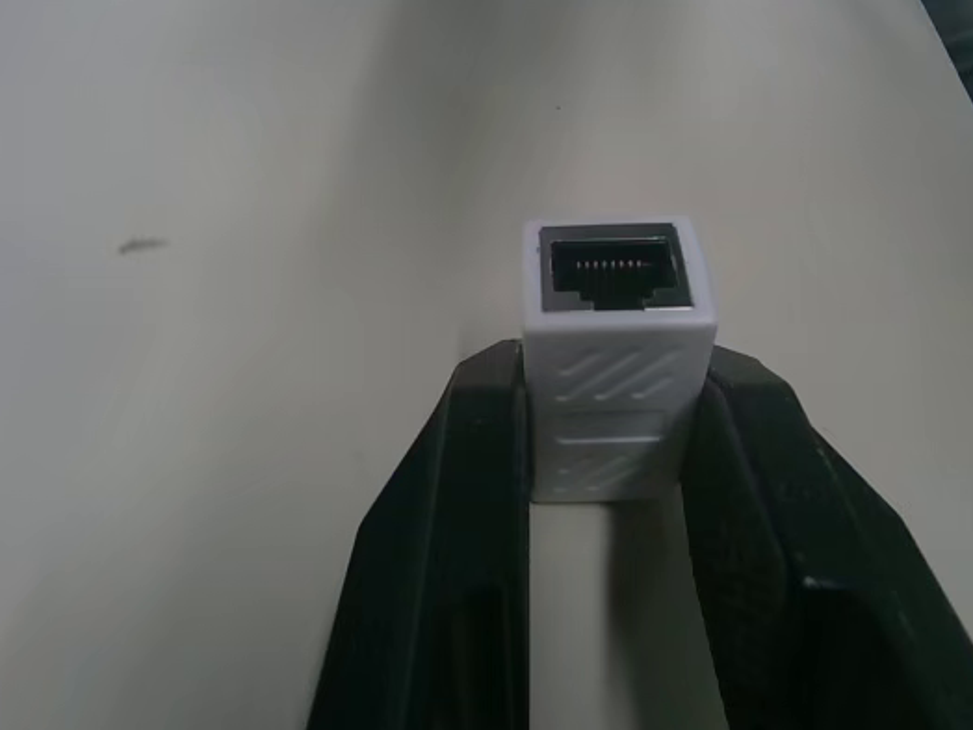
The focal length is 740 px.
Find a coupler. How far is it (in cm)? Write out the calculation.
Location: (615, 346)
Opposite edges: (524, 363), (710, 357)
Span in pixels = √((710 - 524)² + (363 - 357)²) = 186 px
True span ≈ 2.0 cm
Distance = focal length × true span / span in pixels = 740 × 2.0 / 186 = 8.0 cm
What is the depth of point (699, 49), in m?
0.176
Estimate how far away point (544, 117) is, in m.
0.157
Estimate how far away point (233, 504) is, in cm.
10.0
